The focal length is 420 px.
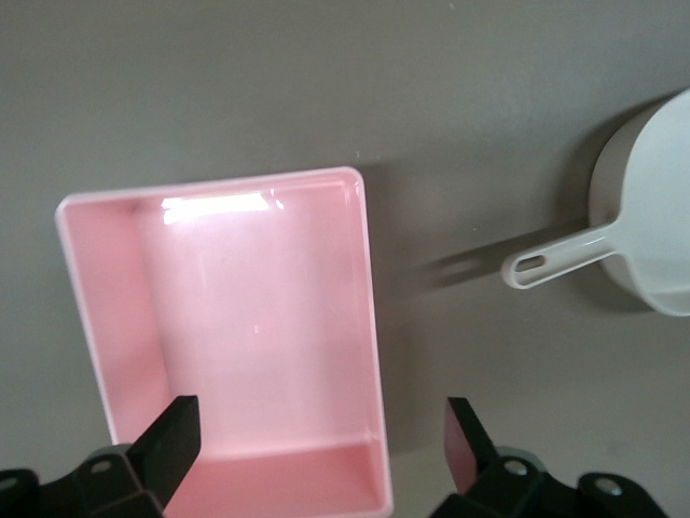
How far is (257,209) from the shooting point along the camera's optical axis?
0.426 meters

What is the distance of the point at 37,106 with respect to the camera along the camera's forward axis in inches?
15.74

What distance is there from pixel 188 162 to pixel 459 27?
0.298m

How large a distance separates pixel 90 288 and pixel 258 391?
0.666 feet

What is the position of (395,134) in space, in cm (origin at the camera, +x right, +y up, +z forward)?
(4.7, 13.0, 41.9)

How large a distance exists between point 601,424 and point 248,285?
1.450ft

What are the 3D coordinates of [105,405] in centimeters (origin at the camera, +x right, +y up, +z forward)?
(-21.0, -12.2, 35.8)

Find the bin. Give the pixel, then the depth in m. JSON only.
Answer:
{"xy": [368, 281], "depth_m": 0.347}

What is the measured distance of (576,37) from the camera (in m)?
0.410

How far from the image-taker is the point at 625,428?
0.495 m

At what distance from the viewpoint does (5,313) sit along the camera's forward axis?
43.7cm

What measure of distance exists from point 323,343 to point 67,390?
287 millimetres

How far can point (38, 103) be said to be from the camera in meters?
0.399

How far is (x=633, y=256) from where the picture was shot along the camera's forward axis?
445mm

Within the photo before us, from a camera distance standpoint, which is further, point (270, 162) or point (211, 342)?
point (211, 342)

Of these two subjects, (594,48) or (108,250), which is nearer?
(108,250)

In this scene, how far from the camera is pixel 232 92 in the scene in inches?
15.94
